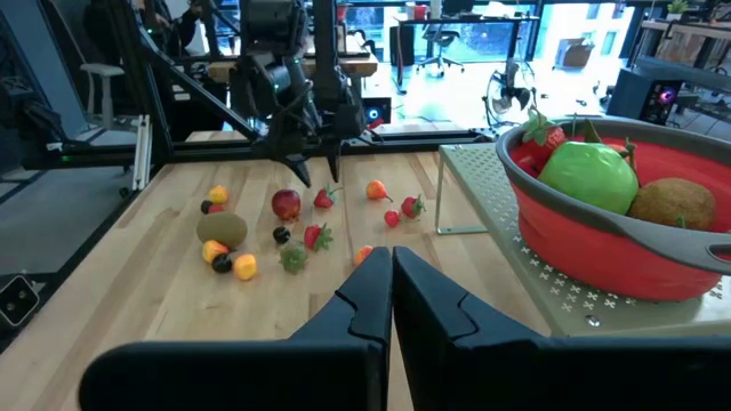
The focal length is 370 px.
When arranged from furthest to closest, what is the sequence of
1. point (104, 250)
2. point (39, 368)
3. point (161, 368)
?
point (104, 250) > point (39, 368) > point (161, 368)

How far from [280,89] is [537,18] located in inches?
152.50

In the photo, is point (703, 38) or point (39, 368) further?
point (703, 38)

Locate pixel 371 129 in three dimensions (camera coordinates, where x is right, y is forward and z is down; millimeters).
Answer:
(18, 859, -174)

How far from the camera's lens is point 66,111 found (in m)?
0.794

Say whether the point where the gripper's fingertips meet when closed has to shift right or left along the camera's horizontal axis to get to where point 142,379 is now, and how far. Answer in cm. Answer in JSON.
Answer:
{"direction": "left", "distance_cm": 3.2}

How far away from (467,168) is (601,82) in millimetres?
3997

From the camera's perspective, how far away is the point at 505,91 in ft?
10.572

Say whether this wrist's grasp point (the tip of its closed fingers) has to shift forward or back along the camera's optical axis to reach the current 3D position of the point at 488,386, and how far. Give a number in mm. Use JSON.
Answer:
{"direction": "back", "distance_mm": 65}

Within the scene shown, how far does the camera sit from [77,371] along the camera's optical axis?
36.4 cm

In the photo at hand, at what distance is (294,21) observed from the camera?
474 mm

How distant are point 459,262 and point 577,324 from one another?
0.861ft

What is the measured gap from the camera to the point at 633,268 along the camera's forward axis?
228mm

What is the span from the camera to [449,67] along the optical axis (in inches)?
155.99

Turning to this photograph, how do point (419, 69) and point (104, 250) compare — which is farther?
point (419, 69)

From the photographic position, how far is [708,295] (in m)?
0.261

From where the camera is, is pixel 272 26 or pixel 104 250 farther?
pixel 104 250

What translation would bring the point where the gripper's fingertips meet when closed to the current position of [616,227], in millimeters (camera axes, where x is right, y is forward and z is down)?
(127, 93, -6)

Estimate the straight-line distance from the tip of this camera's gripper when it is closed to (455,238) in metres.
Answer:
0.462

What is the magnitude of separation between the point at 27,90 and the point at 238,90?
1.820 feet

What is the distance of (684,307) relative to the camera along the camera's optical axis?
252 mm

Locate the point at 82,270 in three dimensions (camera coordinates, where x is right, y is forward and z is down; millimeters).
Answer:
(-378, 495, 87)

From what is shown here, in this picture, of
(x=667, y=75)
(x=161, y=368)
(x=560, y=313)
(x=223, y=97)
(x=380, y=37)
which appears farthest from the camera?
(x=380, y=37)

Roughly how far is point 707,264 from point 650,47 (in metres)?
4.068

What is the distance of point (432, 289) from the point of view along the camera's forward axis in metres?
0.077

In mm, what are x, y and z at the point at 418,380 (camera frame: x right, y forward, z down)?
(11, 78, 37)

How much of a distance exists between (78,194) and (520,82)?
11.569 feet
